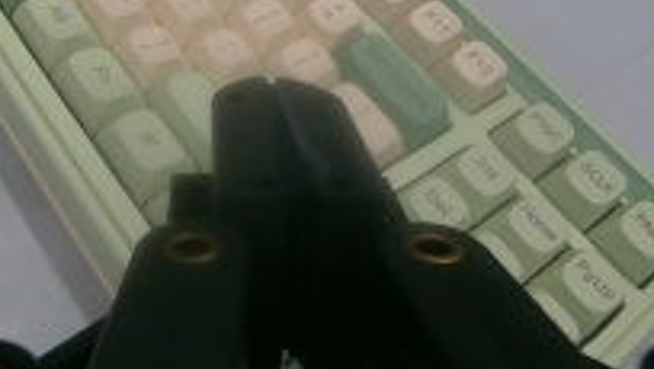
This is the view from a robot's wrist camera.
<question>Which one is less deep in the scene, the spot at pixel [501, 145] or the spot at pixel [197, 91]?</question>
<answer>the spot at pixel [197, 91]</answer>
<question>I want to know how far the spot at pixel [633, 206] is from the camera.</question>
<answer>20.7 cm</answer>
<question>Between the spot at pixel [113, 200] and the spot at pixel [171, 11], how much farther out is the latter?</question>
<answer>3.0 cm</answer>
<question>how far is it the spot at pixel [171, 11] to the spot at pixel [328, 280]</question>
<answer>13.8 cm</answer>
